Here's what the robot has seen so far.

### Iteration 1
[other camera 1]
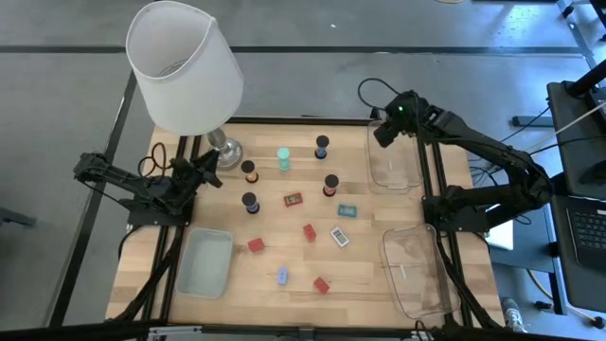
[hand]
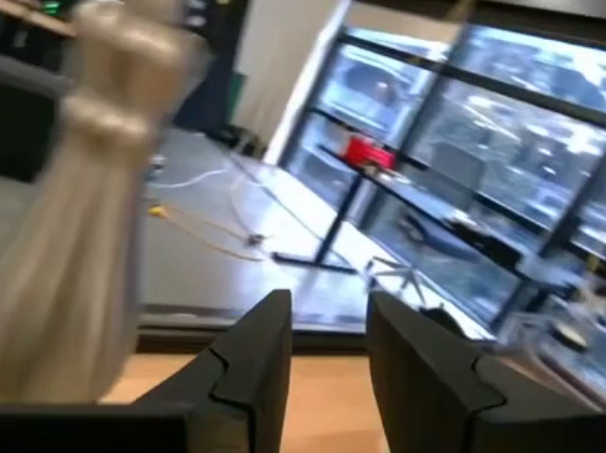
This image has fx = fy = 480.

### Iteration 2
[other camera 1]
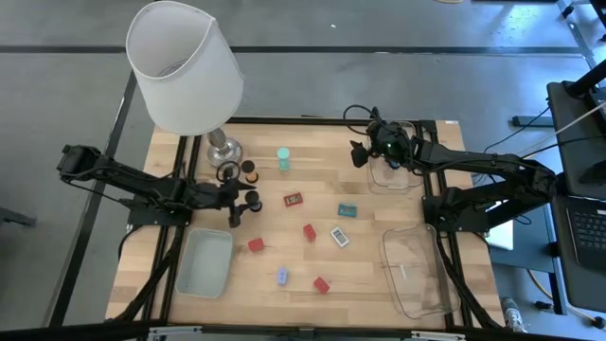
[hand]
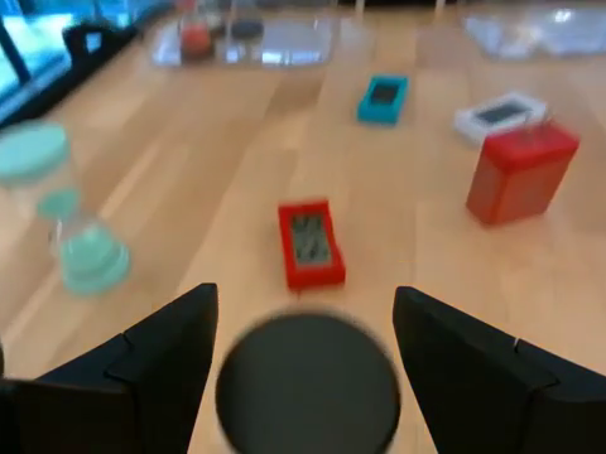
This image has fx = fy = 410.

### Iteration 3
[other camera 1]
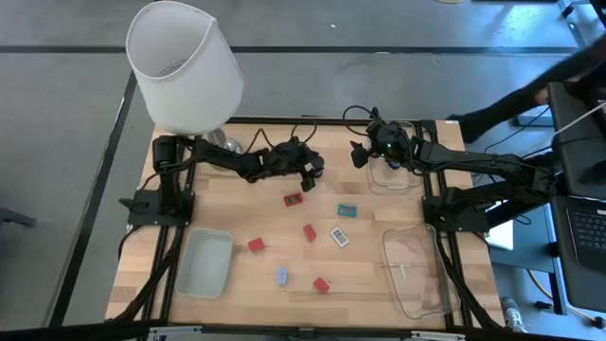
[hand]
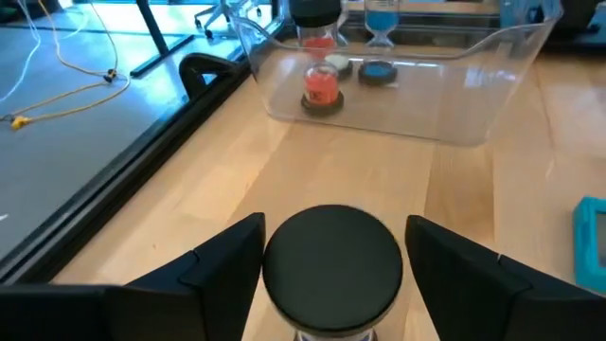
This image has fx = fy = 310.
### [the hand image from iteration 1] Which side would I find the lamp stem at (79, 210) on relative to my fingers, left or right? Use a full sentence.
In the photo, the lamp stem at (79, 210) is found to the left of the gripper.

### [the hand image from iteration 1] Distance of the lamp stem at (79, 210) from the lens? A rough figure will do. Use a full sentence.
The camera is separated from the lamp stem at (79, 210) by 16 centimetres.

